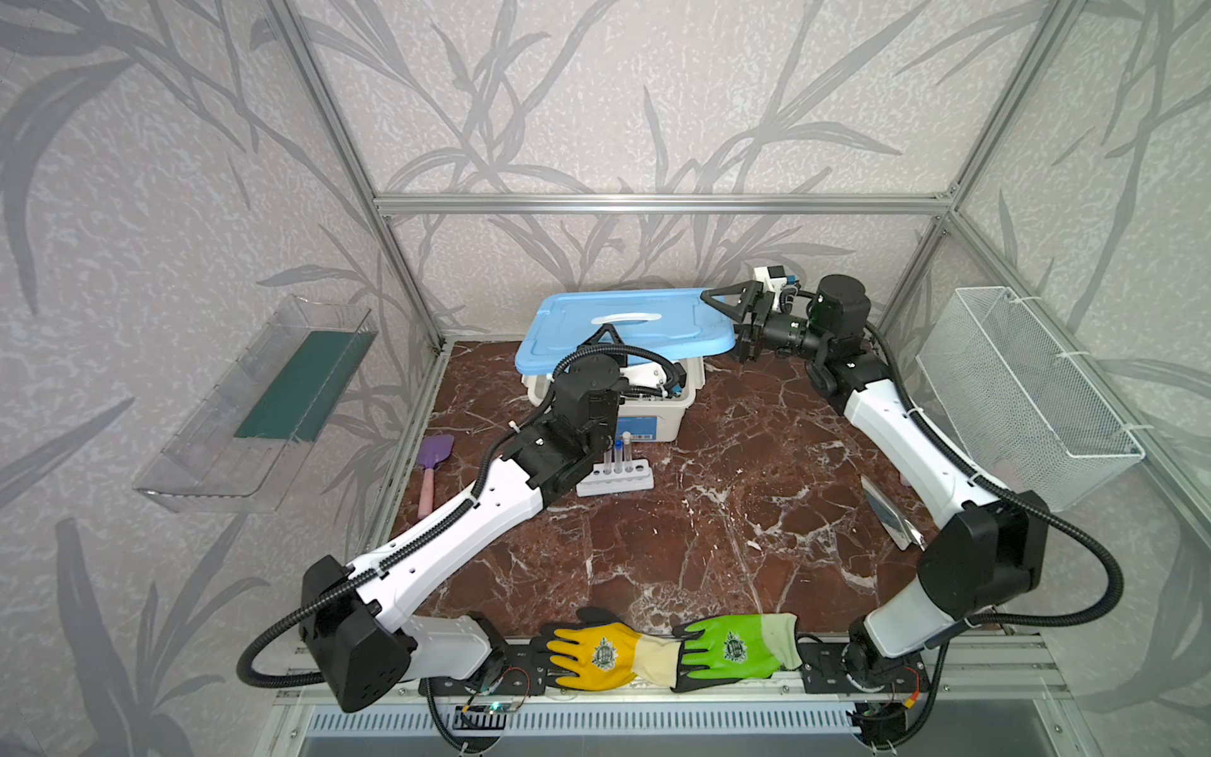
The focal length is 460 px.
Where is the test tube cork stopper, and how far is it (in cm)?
(626, 434), 86.2 cm
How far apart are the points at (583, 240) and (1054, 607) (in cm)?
111.1
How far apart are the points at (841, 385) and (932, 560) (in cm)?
21.7
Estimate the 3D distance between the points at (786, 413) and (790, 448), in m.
0.098
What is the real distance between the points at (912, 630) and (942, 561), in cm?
16.7
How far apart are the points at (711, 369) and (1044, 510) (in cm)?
78.0
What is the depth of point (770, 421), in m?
1.081
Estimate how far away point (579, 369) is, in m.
0.514
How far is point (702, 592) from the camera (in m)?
0.841
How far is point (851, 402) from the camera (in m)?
0.583
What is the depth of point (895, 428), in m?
0.530
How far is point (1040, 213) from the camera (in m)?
0.793
